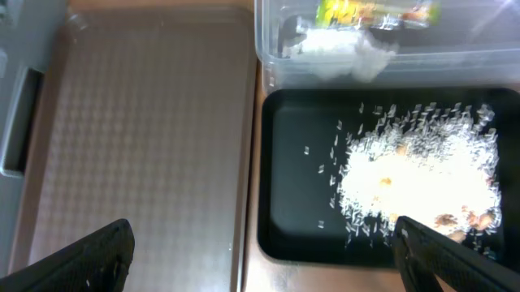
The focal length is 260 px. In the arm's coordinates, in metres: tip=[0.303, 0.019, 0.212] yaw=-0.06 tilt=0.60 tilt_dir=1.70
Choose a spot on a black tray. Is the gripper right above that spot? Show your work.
Black tray: at (302, 113)
Spot straight below the gripper: (282, 204)
Offset right in the picture ≈ 0.025 m
Offset up in the picture ≈ 0.112 m
Picture right, in the arm's axes = (cos(yaw), sin(yaw)) = (cos(-0.06), sin(-0.06)) = (0.998, -0.060)
Picture up, in the arm's axes = (-sin(yaw), cos(yaw)) = (0.060, 0.998)
Move = offset right × picture right + offset up × picture up = 0.025 × (0.998, -0.060) + 0.112 × (0.060, 0.998) = (0.032, 0.110) m
Goal = tip + move = (0.303, 0.019) + (0.032, 0.110) = (0.335, 0.129) m
Length of the move = √(0.032² + 0.110²) = 0.115 m
Lined up (within 0.02 m)? 0.115 ≥ 0.02, so no
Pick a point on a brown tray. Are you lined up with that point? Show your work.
Brown tray: at (141, 138)
Spot straight below the gripper: (282, 204)
Offset right in the picture ≈ -0.185 m
Offset up in the picture ≈ 0.083 m
Picture right, in the arm's axes = (cos(yaw), sin(yaw)) = (cos(-0.06), sin(-0.06)) = (0.998, -0.060)
Picture up, in the arm's axes = (-sin(yaw), cos(yaw)) = (0.060, 0.998)
Move = offset right × picture right + offset up × picture up = -0.185 × (0.998, -0.060) + 0.083 × (0.060, 0.998) = (-0.180, 0.094) m
Goal = tip + move = (0.303, 0.019) + (-0.180, 0.094) = (0.123, 0.113) m
Length of the move = √((-0.180)² + 0.094²) = 0.203 m
Lined up (within 0.02 m)? 0.203 ≥ 0.02, so no
